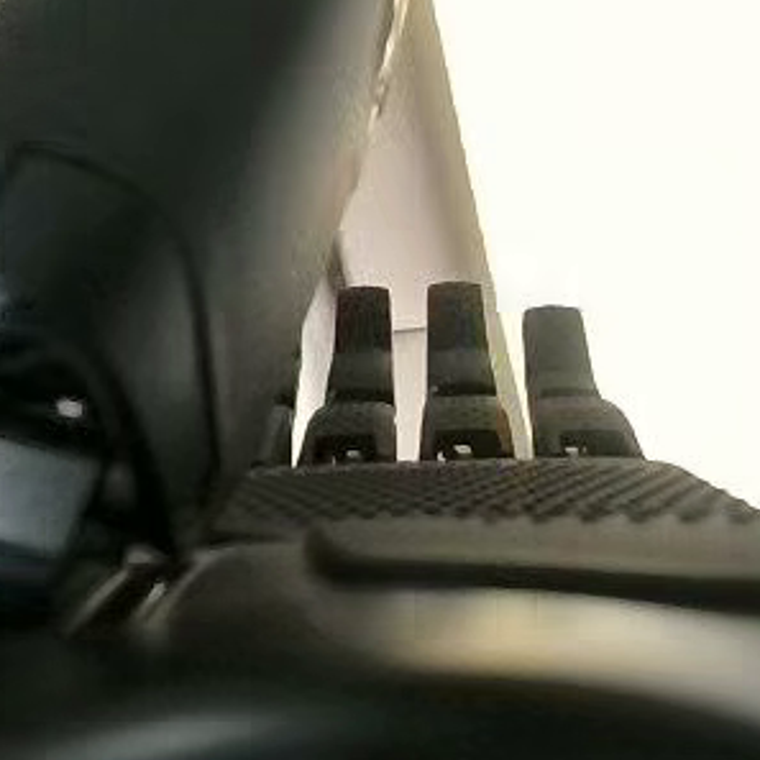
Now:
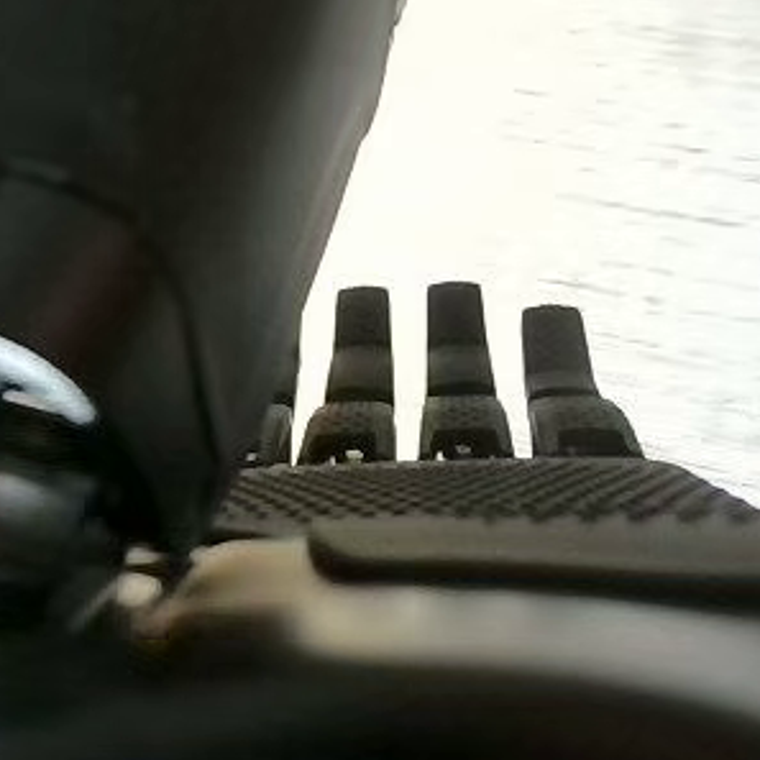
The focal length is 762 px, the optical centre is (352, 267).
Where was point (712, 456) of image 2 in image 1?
out of view
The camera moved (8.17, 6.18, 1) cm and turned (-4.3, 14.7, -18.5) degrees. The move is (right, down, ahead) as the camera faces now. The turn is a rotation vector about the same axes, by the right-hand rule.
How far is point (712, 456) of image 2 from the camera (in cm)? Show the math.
Match in image 1: out of view, so can't triangulate
Estimated depth ≈ 75.6 cm
